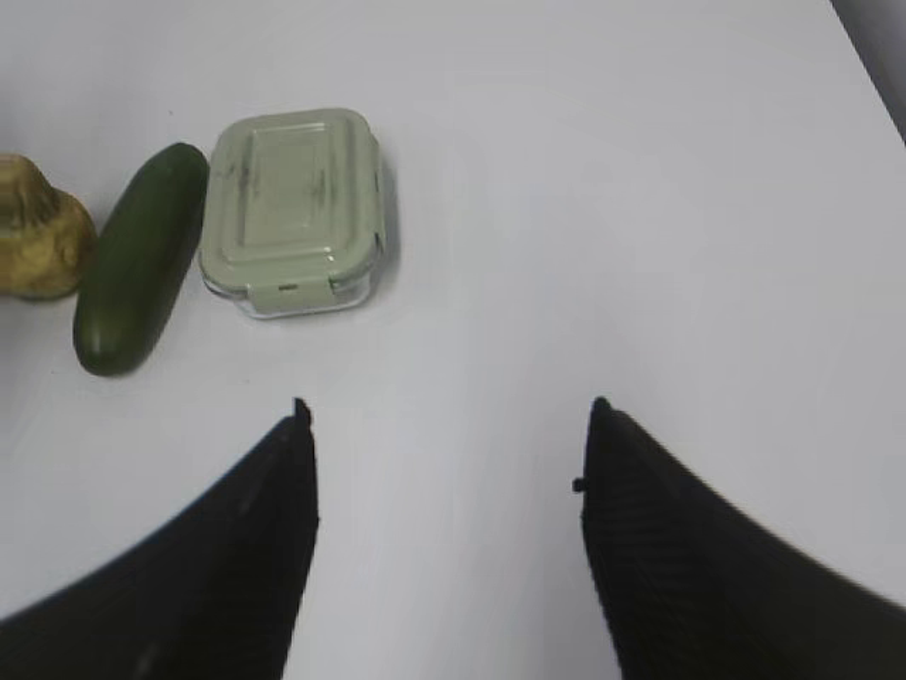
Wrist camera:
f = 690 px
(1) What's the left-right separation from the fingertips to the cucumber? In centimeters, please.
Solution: 18.2 centimetres left.
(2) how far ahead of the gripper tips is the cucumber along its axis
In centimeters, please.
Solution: 32.4 centimetres.
